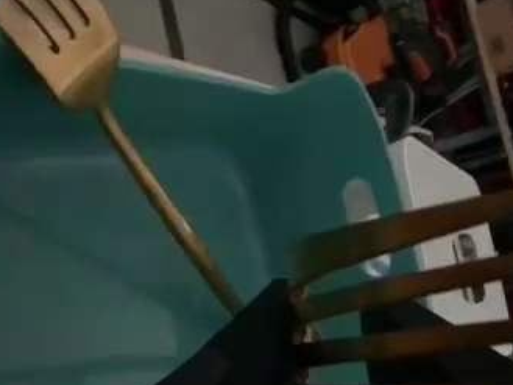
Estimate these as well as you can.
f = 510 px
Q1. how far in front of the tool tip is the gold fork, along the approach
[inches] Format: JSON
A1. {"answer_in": 1.2}

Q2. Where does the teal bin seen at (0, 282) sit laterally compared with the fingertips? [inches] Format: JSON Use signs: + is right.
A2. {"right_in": -3.7}

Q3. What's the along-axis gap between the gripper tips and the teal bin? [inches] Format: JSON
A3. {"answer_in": 1.4}

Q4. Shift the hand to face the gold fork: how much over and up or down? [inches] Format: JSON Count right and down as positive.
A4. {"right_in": -2.6, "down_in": -2.4}

